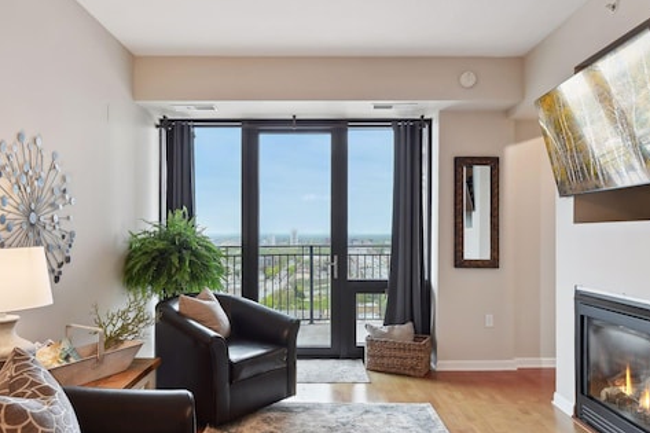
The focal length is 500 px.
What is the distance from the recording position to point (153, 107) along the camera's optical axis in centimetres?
444

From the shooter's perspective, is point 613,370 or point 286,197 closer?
point 613,370

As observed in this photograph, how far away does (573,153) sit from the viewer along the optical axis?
3.14 m

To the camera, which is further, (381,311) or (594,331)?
(381,311)

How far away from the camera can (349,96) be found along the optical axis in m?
4.23

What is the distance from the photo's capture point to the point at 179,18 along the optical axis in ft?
11.4

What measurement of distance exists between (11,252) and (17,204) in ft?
2.09

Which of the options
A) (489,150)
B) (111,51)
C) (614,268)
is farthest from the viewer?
(489,150)

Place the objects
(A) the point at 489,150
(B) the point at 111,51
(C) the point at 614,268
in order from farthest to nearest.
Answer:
(A) the point at 489,150
(B) the point at 111,51
(C) the point at 614,268

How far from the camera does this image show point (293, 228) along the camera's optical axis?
4.86m

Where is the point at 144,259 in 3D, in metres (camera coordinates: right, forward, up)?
(-1.38, 3.80, -0.33)

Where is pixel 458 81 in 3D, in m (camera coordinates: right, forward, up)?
(1.10, 4.22, 1.11)

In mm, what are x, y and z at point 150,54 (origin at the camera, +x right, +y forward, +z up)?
(-1428, 4157, 1320)

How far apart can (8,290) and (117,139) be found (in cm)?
214

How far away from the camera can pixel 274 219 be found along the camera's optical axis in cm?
485

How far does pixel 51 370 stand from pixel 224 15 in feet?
8.00

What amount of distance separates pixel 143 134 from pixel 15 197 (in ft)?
6.68

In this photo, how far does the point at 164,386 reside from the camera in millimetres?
3308

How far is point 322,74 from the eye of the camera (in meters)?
4.22

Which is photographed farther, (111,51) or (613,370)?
(111,51)

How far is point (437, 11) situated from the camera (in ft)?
11.1

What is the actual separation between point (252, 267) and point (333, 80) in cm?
185

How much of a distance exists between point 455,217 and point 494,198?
1.29 feet
